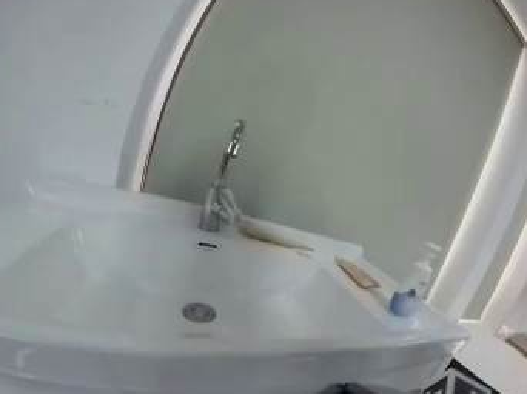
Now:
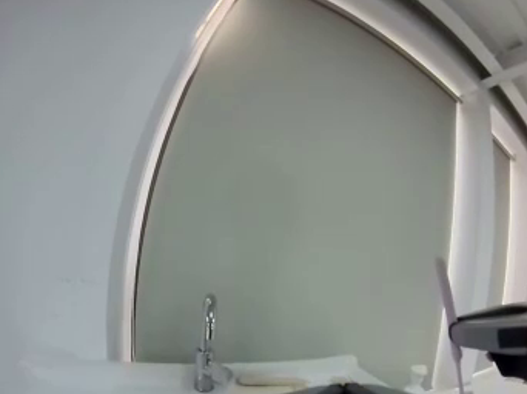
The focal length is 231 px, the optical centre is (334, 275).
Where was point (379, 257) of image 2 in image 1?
[406, 164]
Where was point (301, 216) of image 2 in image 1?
[339, 95]
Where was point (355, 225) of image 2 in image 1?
[390, 123]
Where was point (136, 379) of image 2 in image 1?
[139, 208]
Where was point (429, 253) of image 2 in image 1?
[455, 180]
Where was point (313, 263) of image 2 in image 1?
[340, 146]
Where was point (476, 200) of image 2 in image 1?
[516, 147]
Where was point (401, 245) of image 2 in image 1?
[430, 160]
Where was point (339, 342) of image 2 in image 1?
[347, 235]
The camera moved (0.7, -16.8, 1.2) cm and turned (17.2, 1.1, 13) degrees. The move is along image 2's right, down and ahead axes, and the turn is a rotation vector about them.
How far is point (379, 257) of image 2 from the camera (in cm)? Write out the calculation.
Same point in image 1: (406, 164)
Lens distortion: too large to triangulate
Depth by eye ≈ 105.5 cm
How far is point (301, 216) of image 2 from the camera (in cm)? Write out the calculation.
Same point in image 1: (339, 95)
Lens distortion: too large to triangulate
Depth by eye ≈ 83.9 cm
